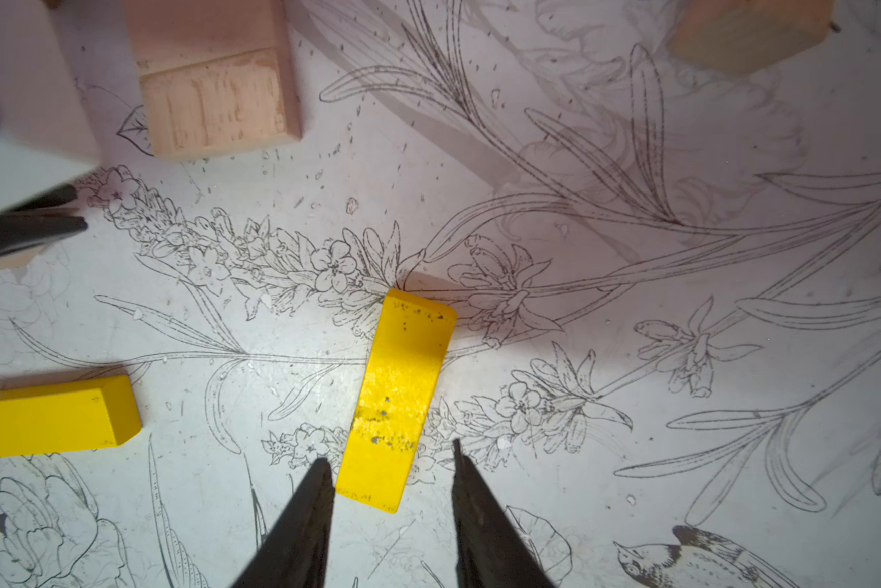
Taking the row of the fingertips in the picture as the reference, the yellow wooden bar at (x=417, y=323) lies above it.
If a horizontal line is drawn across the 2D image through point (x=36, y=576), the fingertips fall above it.
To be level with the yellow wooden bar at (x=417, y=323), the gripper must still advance 53 mm.
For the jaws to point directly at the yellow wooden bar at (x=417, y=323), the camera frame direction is up.
